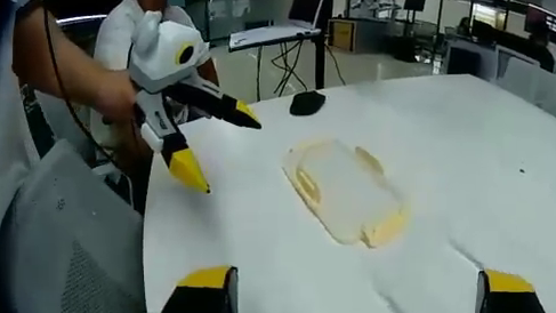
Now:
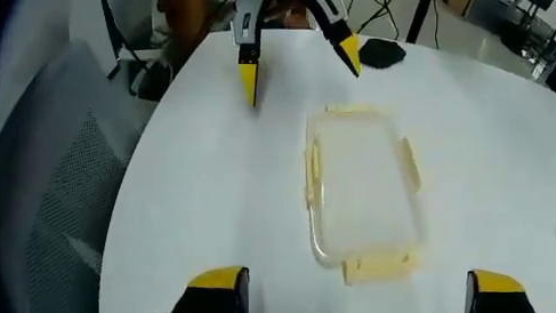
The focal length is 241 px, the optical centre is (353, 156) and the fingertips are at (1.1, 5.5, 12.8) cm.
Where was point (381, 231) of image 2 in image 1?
[374, 207]
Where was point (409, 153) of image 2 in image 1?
[365, 154]
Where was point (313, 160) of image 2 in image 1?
[304, 181]
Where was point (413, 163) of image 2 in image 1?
[372, 158]
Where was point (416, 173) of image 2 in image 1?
[376, 163]
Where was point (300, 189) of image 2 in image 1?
[302, 205]
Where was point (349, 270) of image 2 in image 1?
[370, 237]
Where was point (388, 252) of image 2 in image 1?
[388, 215]
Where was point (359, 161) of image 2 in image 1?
[333, 173]
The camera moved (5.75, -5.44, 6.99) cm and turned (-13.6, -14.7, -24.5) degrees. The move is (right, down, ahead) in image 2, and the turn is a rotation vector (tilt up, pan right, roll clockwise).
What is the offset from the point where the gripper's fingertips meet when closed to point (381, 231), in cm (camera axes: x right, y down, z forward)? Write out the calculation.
In image 1: (374, 207)
Lens distortion: small
Corrected for the turn = (374, 207) rotated by (13.6, 14.7, 24.5) degrees = (424, 169)
Shift in y = 169 - 231 = -62 px
Pixels from centre = 169 - 156 = 13 px
Depth = (focal length * move down - pixels from centre * move ahead) / shift = (241 * (-5.44) - 13 * 6.99) / (-62) = (-1311.04 - 90.87) / (-62) = -1401.91 / (-62) = 22.6 cm
Right of the camera ~ 2.8 cm
Down from the camera ~ 7.3 cm
Offset = (right, down, depth) - fingertips = (2.8, 7.3, 22.6) - (1.1, 5.5, 12.8) = (1.7, 1.8, 9.8) cm
Would closing now pinch that exact spot? no
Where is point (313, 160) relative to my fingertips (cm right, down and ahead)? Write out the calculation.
In image 1: (304, 181)
Lens distortion: small
Corrected for the turn = (304, 181) rotated by (13.6, 14.7, 24.5) degrees = (371, 116)
Shift in x = 371 - 313 = 58 px
Pixels from centre = 371 - 353 = 18 px
Depth = (focal length * move right - pixels from centre * move ahead) / shift = (241 * 5.75 - 18 * 6.99) / 58 = (1385.75 - 125.82) / 58 = 1259.93 / 58 = 21.7 cm
Right of the camera = (x - centre x) * depth / focal length = (313 - 353) * 21.7 / 241 = -3.6 cm
Down from the camera = (y - centre y) * depth / focal length = (160 - 156) * 21.7 / 241 = 0.4 cm
Offset = (right, down, depth) - fingertips = (-3.6, 0.4, 21.7) - (1.1, 5.5, 12.8) = (-4.7, -5.1, 8.9) cm
Would closing now pinch that exact spot? no
